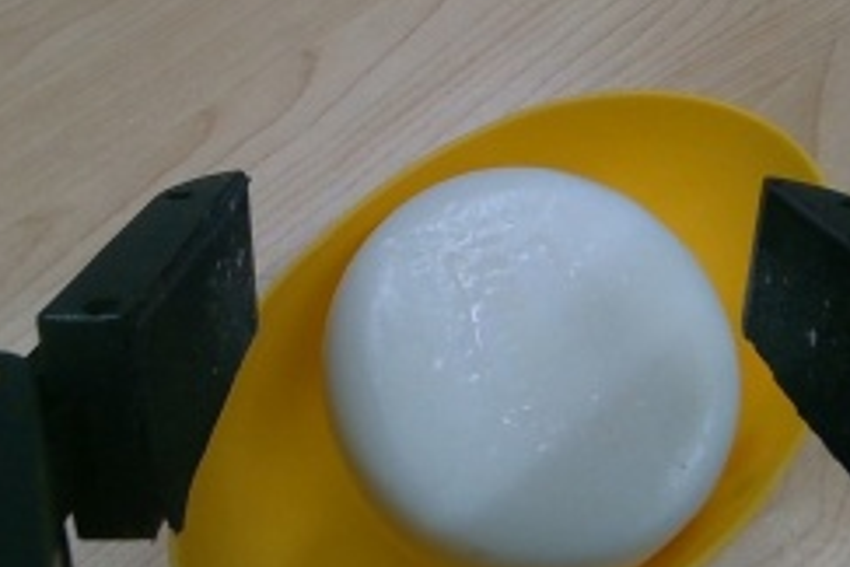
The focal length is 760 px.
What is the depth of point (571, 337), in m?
0.113
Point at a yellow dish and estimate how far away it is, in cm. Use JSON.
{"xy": [285, 540], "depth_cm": 12.0}
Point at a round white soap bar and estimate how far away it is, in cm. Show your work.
Position in the image: (533, 355)
Edge pixels: (383, 225), (679, 522)
Span in the image = √((679 - 383)² + (522 - 225)²) = 419 px
True span ≈ 6.0 cm
Distance from the camera = focal length · true span / span in the image = 760 · 6.0 / 419 = 10.9 cm
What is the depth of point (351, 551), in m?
0.124
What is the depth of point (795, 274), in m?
0.090
